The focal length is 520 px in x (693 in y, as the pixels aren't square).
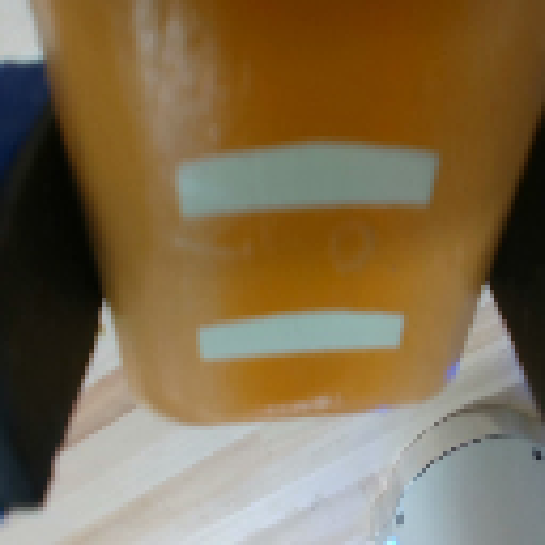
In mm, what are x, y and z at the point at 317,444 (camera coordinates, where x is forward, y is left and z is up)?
(434, -36, -107)

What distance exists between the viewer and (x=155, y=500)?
444mm

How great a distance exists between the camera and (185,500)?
0.449 m

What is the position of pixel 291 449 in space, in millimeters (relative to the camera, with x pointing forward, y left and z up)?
(431, -15, -109)

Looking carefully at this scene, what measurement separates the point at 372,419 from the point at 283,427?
73mm

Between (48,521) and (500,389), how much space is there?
380 mm

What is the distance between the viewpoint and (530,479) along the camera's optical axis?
42.4 centimetres

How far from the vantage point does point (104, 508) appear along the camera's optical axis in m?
0.445

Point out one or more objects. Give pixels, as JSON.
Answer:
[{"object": "bread", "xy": [300, 215]}]

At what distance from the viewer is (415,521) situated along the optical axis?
435mm

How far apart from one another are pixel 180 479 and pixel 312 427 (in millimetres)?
113

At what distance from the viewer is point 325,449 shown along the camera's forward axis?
0.437 meters

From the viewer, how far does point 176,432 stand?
0.406 m

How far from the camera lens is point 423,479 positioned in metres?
0.436

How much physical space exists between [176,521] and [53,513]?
0.333 ft
